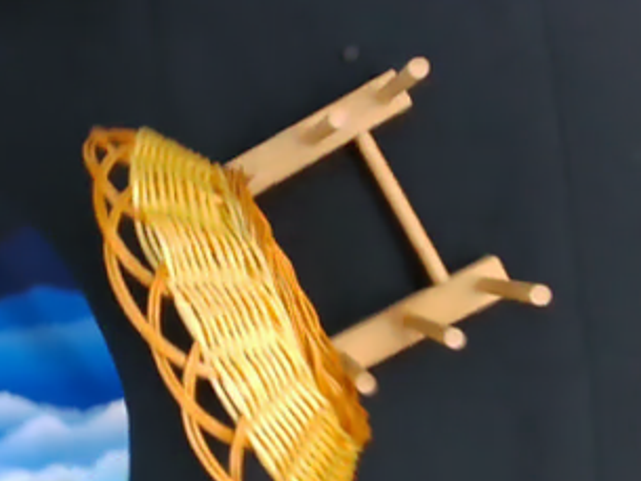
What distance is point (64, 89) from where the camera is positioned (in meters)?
0.509

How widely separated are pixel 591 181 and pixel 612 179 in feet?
0.038

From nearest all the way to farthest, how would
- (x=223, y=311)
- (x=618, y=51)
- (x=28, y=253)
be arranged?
1. (x=223, y=311)
2. (x=28, y=253)
3. (x=618, y=51)

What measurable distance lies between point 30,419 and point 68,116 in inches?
6.66

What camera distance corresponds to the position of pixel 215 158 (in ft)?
1.708

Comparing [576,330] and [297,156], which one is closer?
[297,156]

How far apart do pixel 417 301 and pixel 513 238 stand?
0.066 m

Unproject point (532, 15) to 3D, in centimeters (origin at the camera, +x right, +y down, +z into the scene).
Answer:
(11.5, -12.2, 54.0)

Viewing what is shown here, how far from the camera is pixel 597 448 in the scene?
1.821ft

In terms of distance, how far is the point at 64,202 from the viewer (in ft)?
1.676

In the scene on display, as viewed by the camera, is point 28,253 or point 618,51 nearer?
point 28,253

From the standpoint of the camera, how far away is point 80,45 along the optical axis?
50.9 cm

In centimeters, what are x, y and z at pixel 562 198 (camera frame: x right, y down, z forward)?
(13.3, -2.3, 54.6)

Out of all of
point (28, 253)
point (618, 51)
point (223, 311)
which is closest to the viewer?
point (223, 311)

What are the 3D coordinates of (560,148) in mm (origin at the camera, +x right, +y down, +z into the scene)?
(131, -51, 545)

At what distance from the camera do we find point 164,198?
350 millimetres

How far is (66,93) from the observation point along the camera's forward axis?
0.509 metres

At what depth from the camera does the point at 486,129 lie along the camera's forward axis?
53.9 cm

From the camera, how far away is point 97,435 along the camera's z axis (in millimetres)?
518

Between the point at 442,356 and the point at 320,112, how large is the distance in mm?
153

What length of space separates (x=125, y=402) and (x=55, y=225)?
0.346 feet

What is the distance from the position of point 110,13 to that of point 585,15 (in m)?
0.259

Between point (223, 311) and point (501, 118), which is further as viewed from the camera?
point (501, 118)
